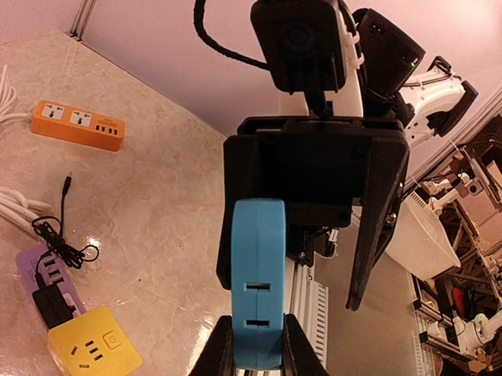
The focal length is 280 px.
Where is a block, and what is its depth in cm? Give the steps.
Location: (260, 274)
Opposite edges: (231, 284), (285, 284)
Span in pixels = 285 - 231 = 54 px
True span ~ 1.6 cm
Depth = focal length * true span / span in pixels = 280 * 1.6 / 54 = 8.3 cm
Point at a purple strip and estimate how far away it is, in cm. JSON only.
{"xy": [30, 264], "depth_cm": 21.2}
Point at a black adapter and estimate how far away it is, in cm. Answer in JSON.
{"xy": [51, 305], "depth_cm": 17.0}
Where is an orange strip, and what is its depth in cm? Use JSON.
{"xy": [78, 125], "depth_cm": 36.2}
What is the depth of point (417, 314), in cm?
65.5
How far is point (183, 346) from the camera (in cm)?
28.9
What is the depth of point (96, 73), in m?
0.516
